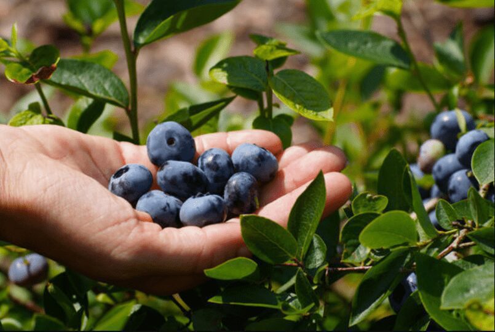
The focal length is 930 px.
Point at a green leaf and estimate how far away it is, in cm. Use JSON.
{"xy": [368, 46], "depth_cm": 44.0}
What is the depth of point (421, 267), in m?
0.31
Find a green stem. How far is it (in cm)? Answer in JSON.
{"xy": [415, 62], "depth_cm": 44.2}
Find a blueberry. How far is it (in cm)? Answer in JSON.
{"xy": [181, 179], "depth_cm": 38.7}
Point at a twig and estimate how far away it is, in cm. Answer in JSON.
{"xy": [453, 244], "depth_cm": 33.6}
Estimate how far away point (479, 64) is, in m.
0.47
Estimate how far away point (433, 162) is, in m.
0.42
